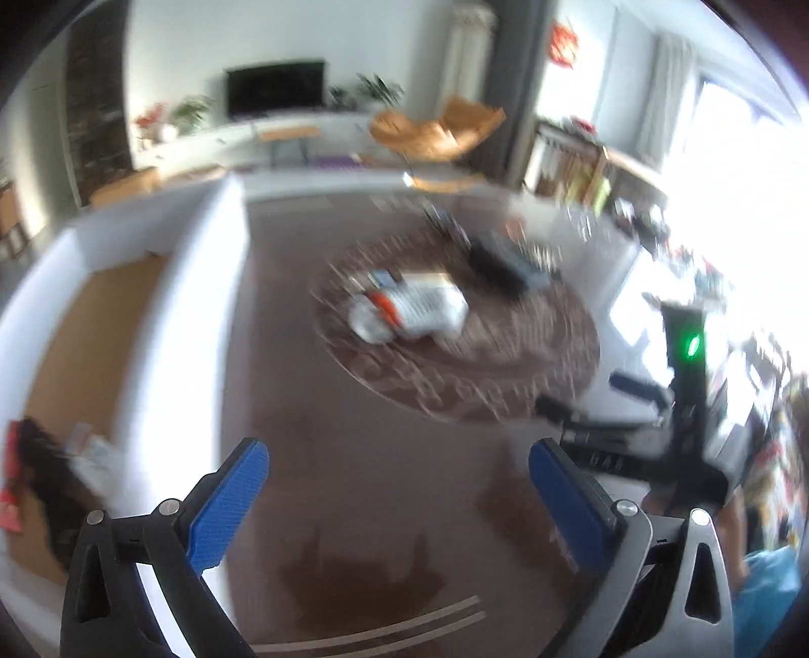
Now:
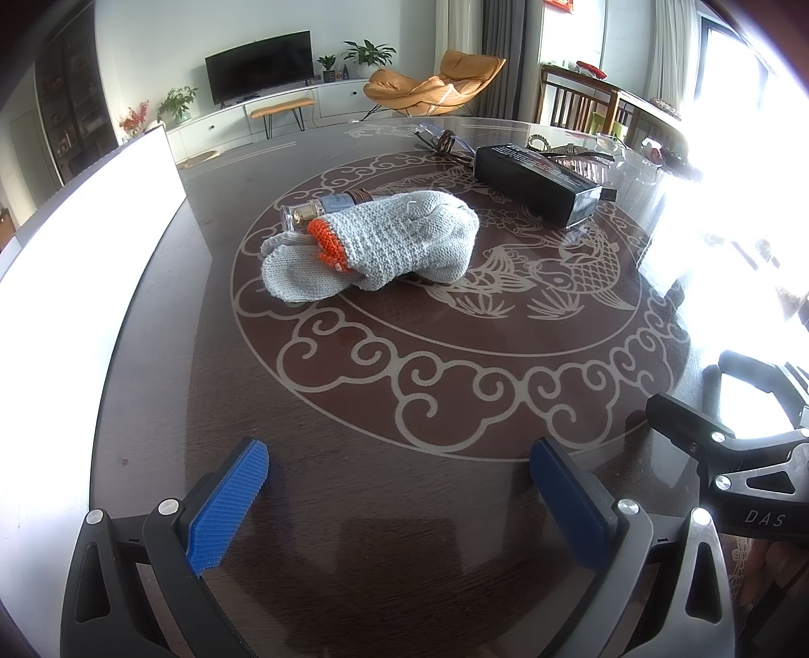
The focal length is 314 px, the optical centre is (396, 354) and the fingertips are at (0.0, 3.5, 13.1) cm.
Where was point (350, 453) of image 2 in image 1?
[399, 418]
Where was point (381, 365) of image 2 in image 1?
[411, 376]
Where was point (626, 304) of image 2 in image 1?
[550, 355]
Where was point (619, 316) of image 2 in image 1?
[544, 361]
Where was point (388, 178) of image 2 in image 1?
[406, 254]
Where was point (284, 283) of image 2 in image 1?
[365, 332]
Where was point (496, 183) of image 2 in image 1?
[477, 266]
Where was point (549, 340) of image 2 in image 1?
[500, 369]
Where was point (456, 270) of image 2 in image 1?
[454, 333]
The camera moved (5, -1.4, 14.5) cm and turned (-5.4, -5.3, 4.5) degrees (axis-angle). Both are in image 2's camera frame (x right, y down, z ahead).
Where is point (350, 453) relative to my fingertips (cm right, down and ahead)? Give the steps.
Same point in image 1: (399, 418)
Lens distortion: small
With the camera's turn undone = (399, 418) rotated by (5.4, 5.3, -4.5) degrees = (432, 386)
Disparity in x = 432 - 350 = 82 px
Pixels from centre = 432 - 396 = 36 px
Depth = (focal length * move right - pixels from centre * move ahead) / disparity = (314 * 5 - 36 * 14.5) / 82 = (1570 - 522) / 82 = 1048 / 82 = 12.8 cm
Right of the camera: about -1.9 cm
Down from the camera: about 4.2 cm
From the fingertips = (right, down, depth) - fingertips = (-1.9, 4.2, 12.8) - (0.0, 3.5, 13.1) = (-1.9, 0.7, -0.3) cm
Would the fingertips close on that exact spot? yes
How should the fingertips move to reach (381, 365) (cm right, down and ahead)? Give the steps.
Same point in image 1: (411, 376)
Lens distortion: small
With the camera's turn undone = (411, 376) rotated by (5.4, 5.3, -4.5) degrees = (441, 344)
Disparity in x = 441 - 381 = 60 px
Pixels from centre = 441 - 396 = 45 px
Depth = (focal length * move right - pixels from centre * move ahead) / disparity = (314 * 5 - 45 * 14.5) / 60 = (1570 - 652.5) / 60 = 917.5 / 60 = 15.3 cm
Right of the camera = (x - centre x) * depth / focal length = (381 - 396) * 15.3 / 314 = -0.7 cm
Down from the camera = (y - centre y) * depth / focal length = (365 - 354) * 15.3 / 314 = 0.5 cm
From the fingertips = (right, down, depth) - fingertips = (-0.7, 0.5, 15.3) - (0.0, 3.5, 13.1) = (-0.7, -3.0, 2.2) cm
Would the fingertips close on that exact spot? no
